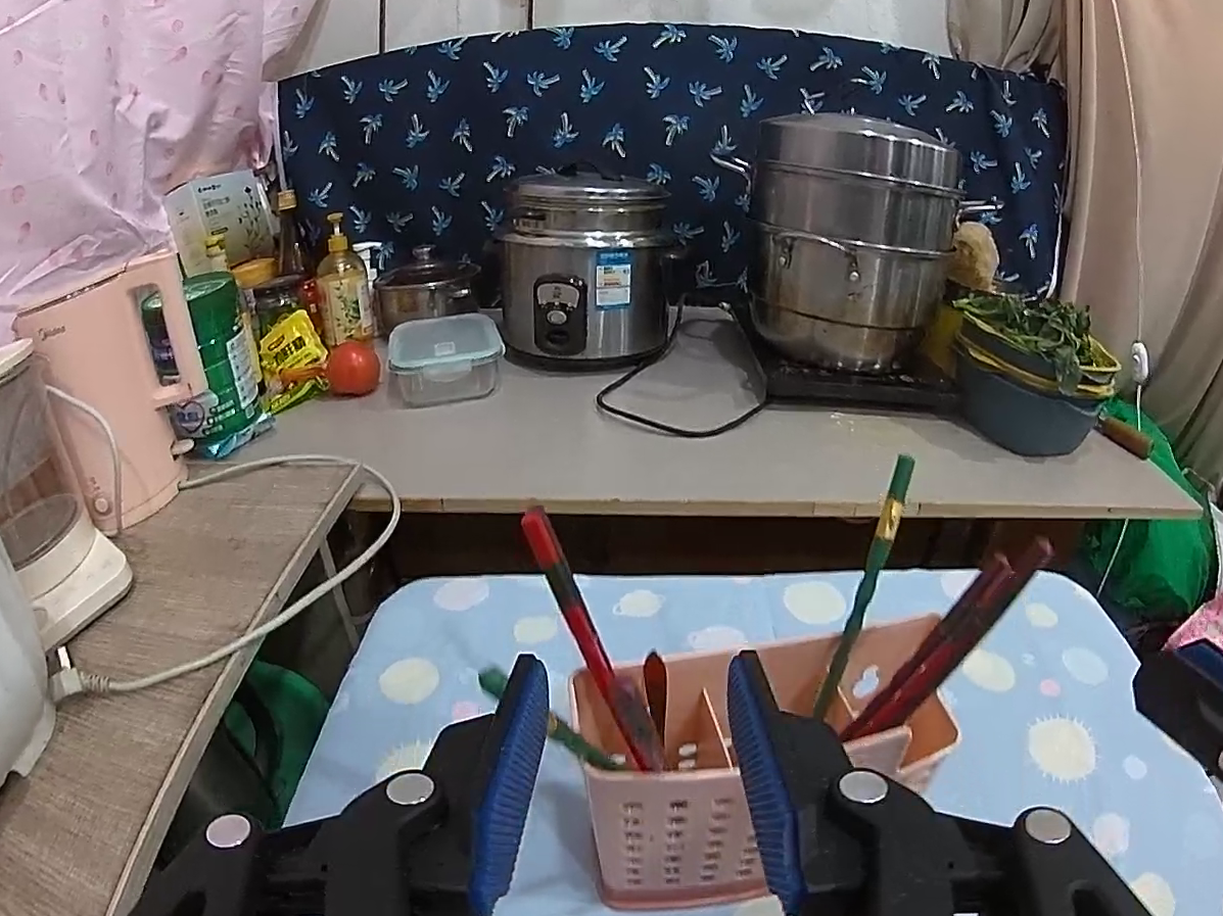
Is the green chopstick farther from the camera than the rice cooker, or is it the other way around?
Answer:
rice cooker
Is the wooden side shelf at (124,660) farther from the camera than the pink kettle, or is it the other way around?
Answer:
pink kettle
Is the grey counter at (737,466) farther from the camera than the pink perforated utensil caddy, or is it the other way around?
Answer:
grey counter
